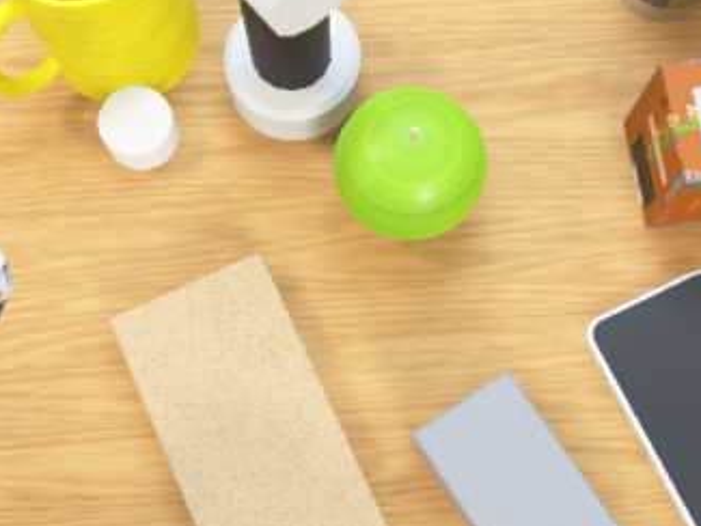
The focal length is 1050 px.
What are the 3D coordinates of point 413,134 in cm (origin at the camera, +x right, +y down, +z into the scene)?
(2.9, -6.0, 49.4)

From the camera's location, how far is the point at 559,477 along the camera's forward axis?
492 mm

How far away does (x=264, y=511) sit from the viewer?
1.645ft

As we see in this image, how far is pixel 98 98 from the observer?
0.578 m

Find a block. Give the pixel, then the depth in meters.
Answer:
[540, 522], 0.487 meters

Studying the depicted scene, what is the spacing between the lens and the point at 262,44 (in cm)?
50.4

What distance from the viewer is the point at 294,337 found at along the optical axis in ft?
1.719

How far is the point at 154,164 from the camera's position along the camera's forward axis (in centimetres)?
56.9

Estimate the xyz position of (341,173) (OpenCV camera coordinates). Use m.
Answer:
(-0.004, -0.044, 0.519)

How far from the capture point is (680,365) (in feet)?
1.756

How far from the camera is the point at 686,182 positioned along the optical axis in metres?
0.493
